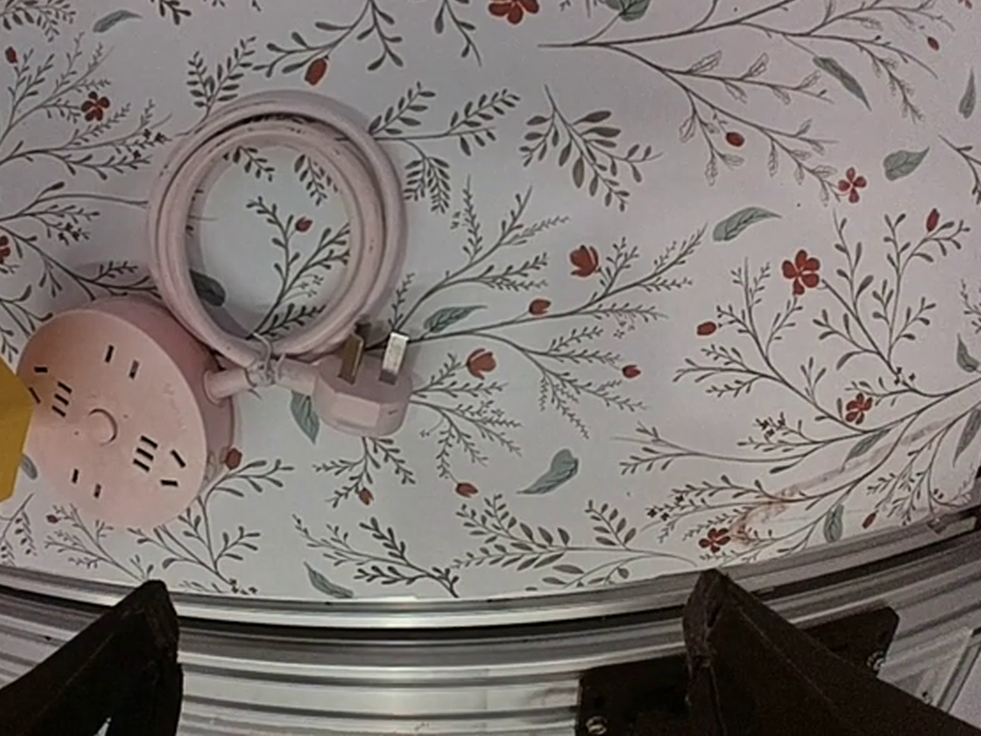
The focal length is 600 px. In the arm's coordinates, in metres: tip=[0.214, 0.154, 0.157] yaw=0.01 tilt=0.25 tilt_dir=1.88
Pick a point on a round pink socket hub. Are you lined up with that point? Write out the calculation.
Round pink socket hub: pixel (129, 436)
Where the gripper would land: (455, 370)
Error right in the picture ≈ -0.133 m
Error up in the picture ≈ -0.022 m
Picture right, in the arm's axes = (cos(yaw), sin(yaw)) = (cos(0.01), sin(0.01)) = (1.000, 0.010)
Picture up, in the arm's axes = (-sin(yaw), cos(yaw)) = (-0.010, 1.000)
Move = error right · picture right + error up · picture up = -0.133 · (1.000, 0.010) + (-0.022) · (-0.010, 1.000) = (-0.133, -0.023) m
New position = tip + move = (0.214, 0.154) + (-0.133, -0.023) = (0.081, 0.131) m
Length of the move = √((-0.133)² + (-0.023)²) = 0.135 m
Lined up (within 0.02 m)? 0.135 ≥ 0.02, so no
